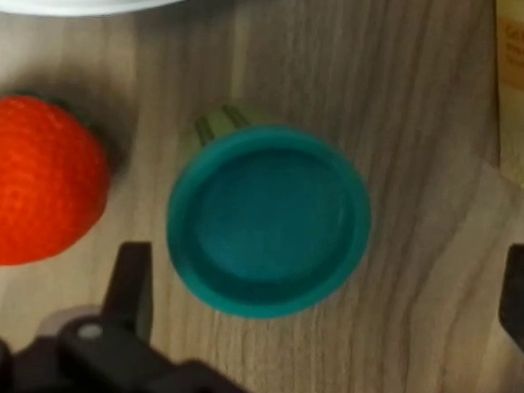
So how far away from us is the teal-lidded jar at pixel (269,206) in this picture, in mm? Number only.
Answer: 163
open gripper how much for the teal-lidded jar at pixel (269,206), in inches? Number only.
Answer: 2.0
